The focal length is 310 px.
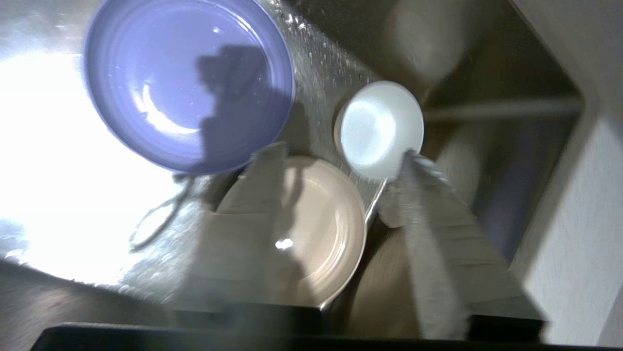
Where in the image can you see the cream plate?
(311, 229)

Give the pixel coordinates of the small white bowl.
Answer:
[379, 126]

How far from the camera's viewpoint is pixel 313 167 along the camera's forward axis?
1.362 ft

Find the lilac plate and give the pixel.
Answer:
(185, 82)
